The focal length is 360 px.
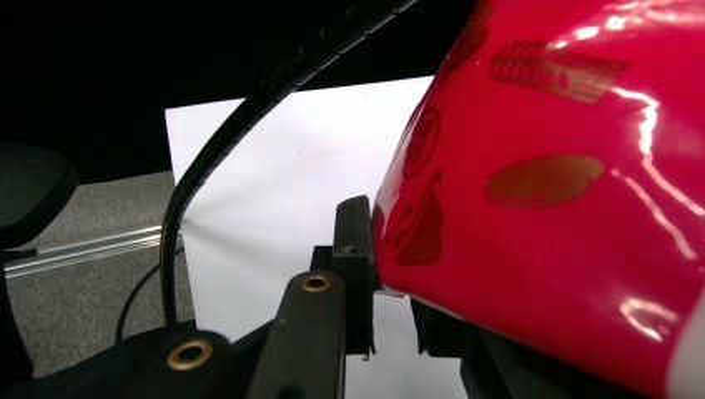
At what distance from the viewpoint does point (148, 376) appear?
0.167ft

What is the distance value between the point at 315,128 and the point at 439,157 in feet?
0.956

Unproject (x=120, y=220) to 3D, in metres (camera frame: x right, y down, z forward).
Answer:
(-0.764, 0.070, 1.186)

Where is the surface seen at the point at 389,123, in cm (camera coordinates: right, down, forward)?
(3.8, -7.5, 36.2)

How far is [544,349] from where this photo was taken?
5.6 cm

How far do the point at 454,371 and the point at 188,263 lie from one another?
0.531ft

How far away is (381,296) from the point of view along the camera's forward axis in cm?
20.8

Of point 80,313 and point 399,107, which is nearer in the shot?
point 399,107

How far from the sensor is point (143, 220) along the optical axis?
1192 mm

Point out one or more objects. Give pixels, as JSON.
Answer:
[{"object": "red film", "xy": [539, 206]}]

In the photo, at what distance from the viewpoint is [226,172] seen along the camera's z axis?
28.9 cm

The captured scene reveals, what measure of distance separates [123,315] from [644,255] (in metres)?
1.123

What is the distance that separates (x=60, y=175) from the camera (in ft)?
0.807

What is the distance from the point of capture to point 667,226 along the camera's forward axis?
1.83 inches

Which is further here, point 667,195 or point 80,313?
point 80,313

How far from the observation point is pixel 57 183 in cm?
24.1

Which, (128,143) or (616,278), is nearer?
(616,278)
